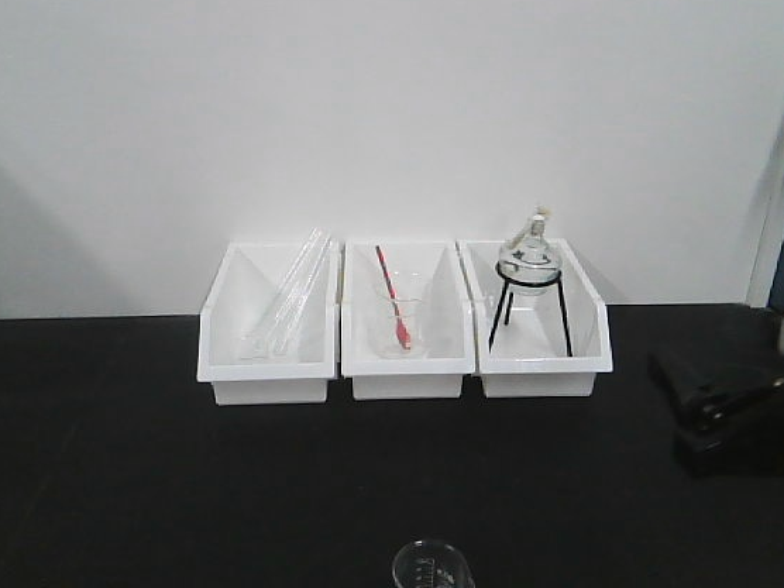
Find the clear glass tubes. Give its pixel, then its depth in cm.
(296, 294), 96.6 cm
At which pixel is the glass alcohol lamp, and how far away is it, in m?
(525, 272), 0.861 m
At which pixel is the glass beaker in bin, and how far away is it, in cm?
(399, 320), 92.3 cm
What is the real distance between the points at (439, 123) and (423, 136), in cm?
2.6
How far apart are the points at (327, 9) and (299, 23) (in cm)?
3.9
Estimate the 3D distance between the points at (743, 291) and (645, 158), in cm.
27.2
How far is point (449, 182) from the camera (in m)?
0.949
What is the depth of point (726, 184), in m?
0.975
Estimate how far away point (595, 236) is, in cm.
99.0
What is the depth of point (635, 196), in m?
0.973
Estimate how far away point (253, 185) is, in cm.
93.7
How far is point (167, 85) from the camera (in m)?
0.884
